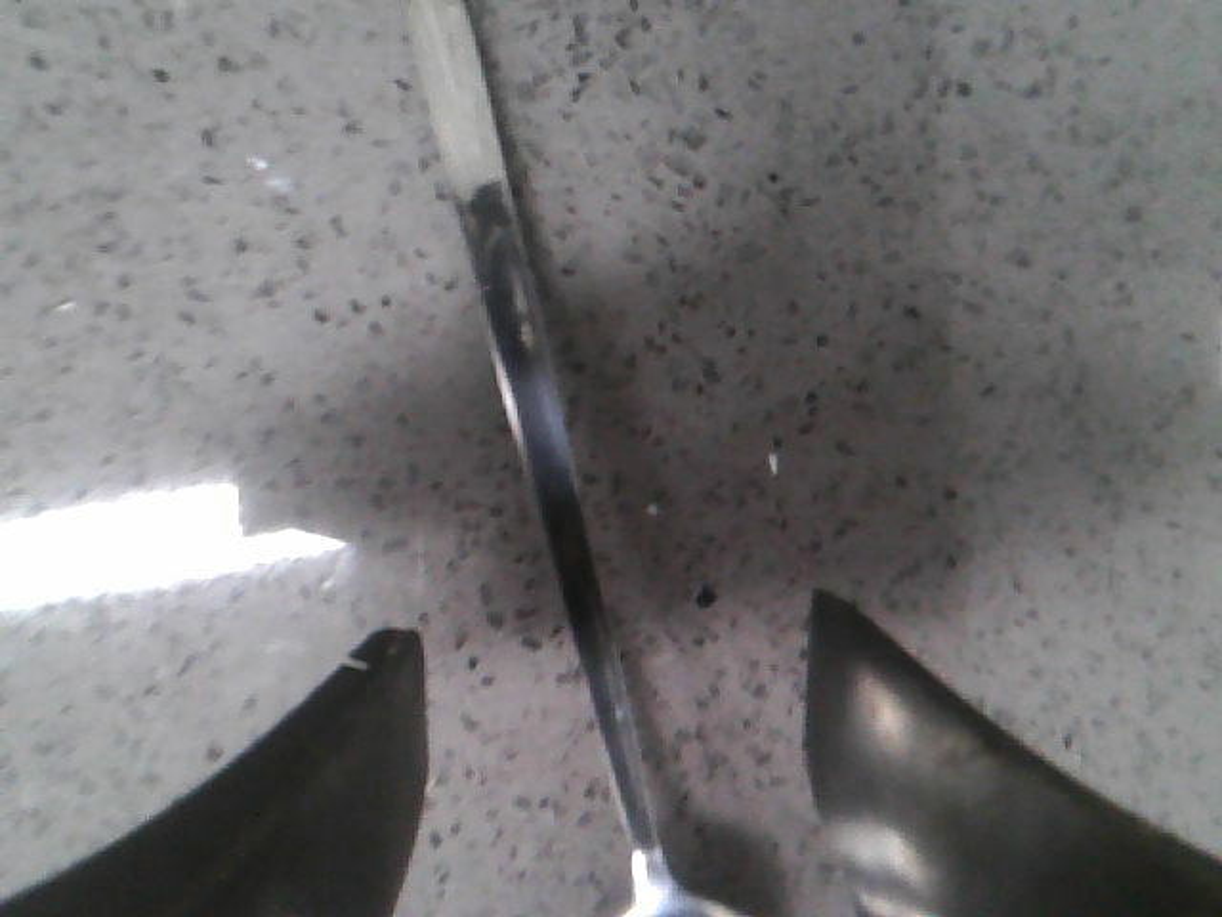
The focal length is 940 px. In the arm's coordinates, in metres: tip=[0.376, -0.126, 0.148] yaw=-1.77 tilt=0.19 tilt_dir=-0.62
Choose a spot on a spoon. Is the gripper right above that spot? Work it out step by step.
Spoon: pixel (443, 56)
Spot straight below the gripper: (608, 589)
Gap right in the picture ≈ -0.022 m
Gap up in the picture ≈ 0.081 m
Picture right, in the arm's axes = (cos(yaw), sin(yaw)) = (cos(-1.77), sin(-1.77)) = (-0.198, -0.980)
Picture up, in the arm's axes = (-sin(yaw), cos(yaw)) = (0.980, -0.198)
Move = gap right × picture right + gap up × picture up = -0.022 × (-0.198, -0.980) + 0.081 × (0.980, -0.198) = (0.084, 0.006) m
New position = tip + move = (0.376, -0.126) + (0.084, 0.006) = (0.460, -0.120) m
Distance to move = √(0.084² + 0.006²) = 0.084 m
Lined up (within 0.02 m)? 0.084 ≥ 0.02, so no
